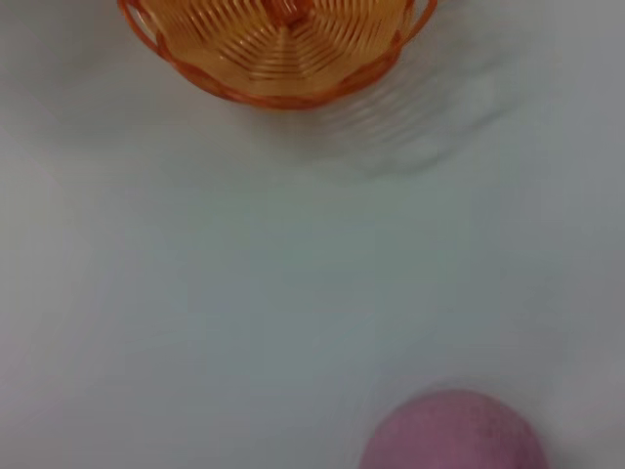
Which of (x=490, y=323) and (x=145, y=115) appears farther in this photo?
(x=145, y=115)

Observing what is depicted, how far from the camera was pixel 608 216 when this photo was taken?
0.768ft

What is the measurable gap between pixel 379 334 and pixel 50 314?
131 mm

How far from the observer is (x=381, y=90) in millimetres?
254

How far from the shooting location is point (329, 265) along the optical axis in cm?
23.6

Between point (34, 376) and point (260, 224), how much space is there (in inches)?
4.14

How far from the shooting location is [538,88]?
9.82 inches

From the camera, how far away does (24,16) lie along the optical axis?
0.276 meters

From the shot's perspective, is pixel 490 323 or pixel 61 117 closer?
pixel 490 323

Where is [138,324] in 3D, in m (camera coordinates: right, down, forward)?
(-0.071, 0.035, 0.234)

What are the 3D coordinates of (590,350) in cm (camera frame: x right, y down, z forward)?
(10.1, 4.3, 22.3)

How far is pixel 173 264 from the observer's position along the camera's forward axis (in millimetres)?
239

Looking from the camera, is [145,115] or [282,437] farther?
[145,115]

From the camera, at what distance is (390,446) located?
0.211 meters

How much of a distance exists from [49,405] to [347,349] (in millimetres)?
116

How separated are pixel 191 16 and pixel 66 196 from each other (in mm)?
91

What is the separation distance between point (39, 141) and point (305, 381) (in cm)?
15.4

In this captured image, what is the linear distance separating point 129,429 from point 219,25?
16.2 cm

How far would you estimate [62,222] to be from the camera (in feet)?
0.810

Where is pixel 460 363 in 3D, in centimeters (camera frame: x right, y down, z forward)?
(5.3, 4.8, 22.4)

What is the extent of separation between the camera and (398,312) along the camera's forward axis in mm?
230
